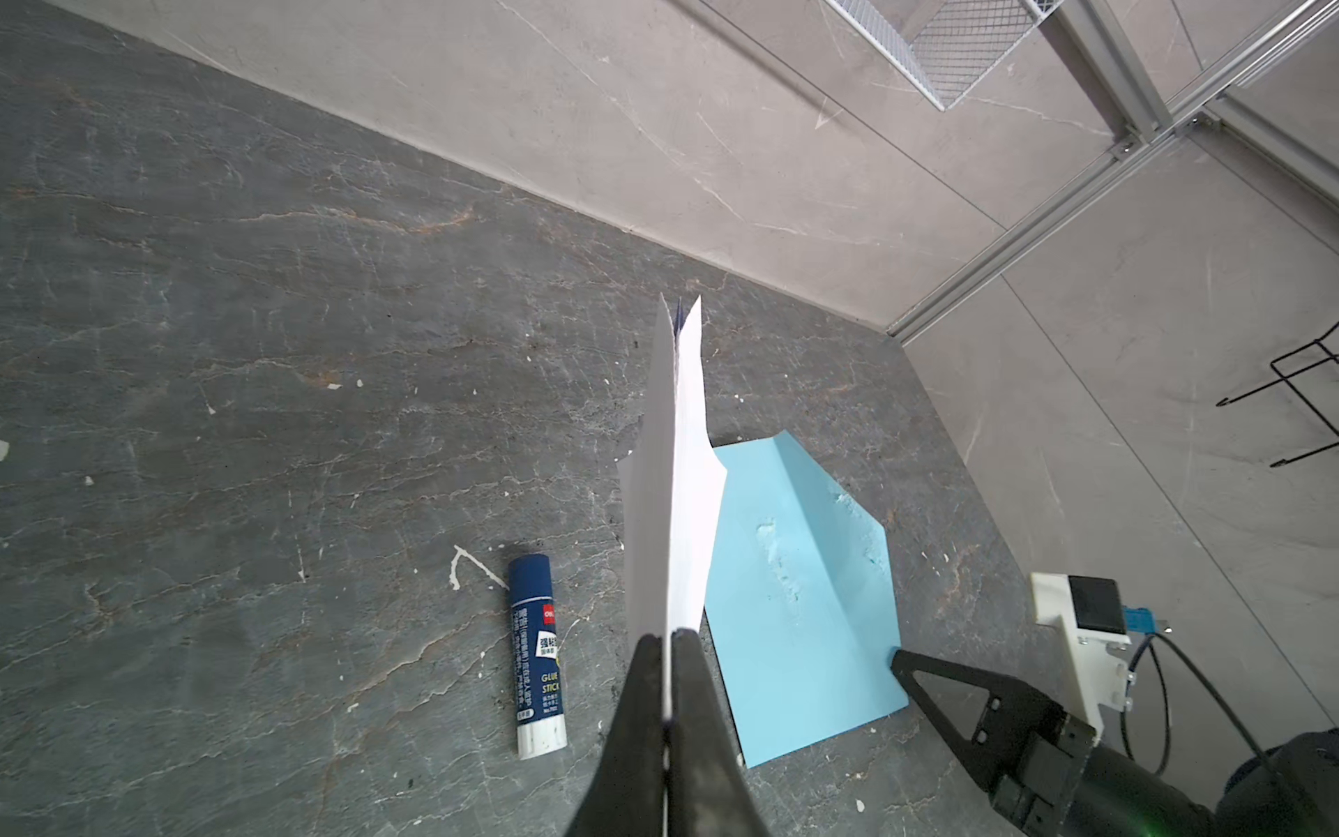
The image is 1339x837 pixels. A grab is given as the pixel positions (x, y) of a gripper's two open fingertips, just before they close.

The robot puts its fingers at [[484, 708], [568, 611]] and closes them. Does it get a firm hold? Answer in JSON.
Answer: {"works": true}

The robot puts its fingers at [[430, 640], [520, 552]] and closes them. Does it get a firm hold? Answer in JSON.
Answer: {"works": false, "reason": "slips"}

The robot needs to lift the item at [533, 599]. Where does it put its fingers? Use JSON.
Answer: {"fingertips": [[490, 658], [564, 644]]}

